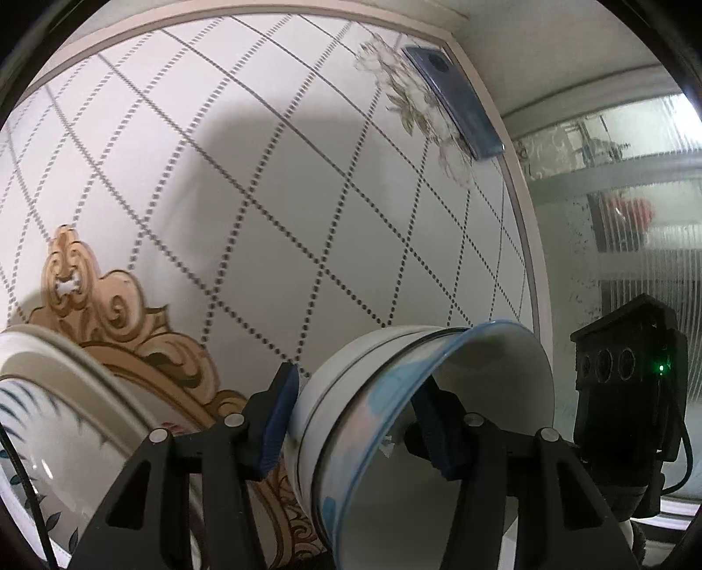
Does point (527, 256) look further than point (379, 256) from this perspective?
Yes

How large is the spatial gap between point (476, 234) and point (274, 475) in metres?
0.246

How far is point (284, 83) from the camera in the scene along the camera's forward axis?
14.3 centimetres

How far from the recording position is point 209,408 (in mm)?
132

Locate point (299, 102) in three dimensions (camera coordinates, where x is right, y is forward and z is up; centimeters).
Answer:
(-3.7, 14.9, 13.4)

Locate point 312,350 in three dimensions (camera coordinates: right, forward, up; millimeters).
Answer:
(-24, 158, -33)

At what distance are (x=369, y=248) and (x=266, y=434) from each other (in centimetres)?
13.0

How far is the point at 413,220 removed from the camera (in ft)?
0.613

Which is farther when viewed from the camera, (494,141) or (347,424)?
(494,141)

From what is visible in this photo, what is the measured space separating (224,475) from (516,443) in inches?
3.32

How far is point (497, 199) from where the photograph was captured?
0.232 m

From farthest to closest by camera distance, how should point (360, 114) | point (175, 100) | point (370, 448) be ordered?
point (360, 114) > point (175, 100) > point (370, 448)

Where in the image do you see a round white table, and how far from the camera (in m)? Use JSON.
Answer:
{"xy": [306, 198], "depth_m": 0.154}

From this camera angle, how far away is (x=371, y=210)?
0.567 feet

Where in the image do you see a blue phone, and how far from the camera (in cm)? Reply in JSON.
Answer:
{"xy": [457, 102], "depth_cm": 20.8}

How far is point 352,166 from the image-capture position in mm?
166

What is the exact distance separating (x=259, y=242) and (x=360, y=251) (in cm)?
6.4

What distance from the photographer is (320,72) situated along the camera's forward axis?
0.153 meters

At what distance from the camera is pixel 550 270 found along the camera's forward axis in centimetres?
39.8
